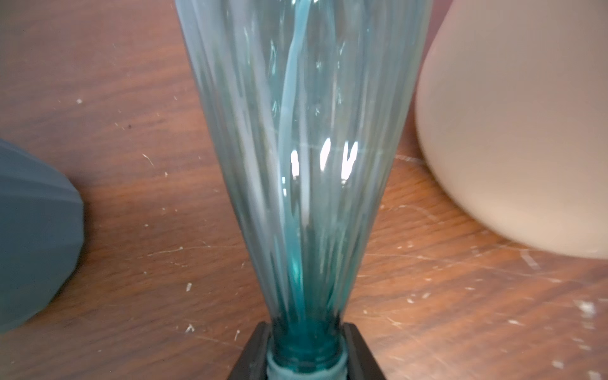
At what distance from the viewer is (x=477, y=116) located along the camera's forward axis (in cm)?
9.8

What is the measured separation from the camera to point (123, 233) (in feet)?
0.466

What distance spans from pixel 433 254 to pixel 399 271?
0.025m

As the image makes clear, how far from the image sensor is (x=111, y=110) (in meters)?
0.163

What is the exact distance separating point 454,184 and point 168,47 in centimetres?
23.5

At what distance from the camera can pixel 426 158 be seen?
142 millimetres

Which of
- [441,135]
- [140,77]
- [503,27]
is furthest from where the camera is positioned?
[140,77]

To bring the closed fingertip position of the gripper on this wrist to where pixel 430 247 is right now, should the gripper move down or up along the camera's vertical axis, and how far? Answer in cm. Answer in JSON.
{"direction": "up", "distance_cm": 2.4}

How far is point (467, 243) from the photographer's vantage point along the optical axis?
139 mm

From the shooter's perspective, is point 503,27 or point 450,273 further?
point 450,273

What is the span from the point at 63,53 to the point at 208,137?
14.5 cm

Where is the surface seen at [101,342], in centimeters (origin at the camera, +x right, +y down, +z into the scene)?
(-12.2, 7.7, 12.8)

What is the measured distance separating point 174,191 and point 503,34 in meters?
0.186

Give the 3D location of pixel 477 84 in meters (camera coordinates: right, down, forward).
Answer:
(0.077, -0.050, 0.095)

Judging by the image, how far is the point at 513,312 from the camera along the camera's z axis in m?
0.130

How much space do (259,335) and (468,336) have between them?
0.127 m

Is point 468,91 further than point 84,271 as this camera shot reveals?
No

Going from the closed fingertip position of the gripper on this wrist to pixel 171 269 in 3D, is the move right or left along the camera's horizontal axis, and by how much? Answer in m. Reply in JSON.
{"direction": "left", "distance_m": 0.085}

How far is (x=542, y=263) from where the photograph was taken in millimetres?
136

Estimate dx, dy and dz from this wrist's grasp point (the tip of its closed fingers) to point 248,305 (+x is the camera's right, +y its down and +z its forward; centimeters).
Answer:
(-3.4, 0.8, 3.7)

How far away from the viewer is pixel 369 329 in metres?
0.128

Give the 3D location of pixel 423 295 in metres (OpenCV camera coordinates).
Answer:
(0.074, 0.053, 0.132)

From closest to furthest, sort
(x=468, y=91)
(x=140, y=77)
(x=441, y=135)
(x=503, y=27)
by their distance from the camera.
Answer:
(x=503, y=27) < (x=468, y=91) < (x=441, y=135) < (x=140, y=77)

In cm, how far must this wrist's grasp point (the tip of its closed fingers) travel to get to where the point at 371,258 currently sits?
6.3

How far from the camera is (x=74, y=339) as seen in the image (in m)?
0.128

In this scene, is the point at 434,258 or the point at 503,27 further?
the point at 434,258
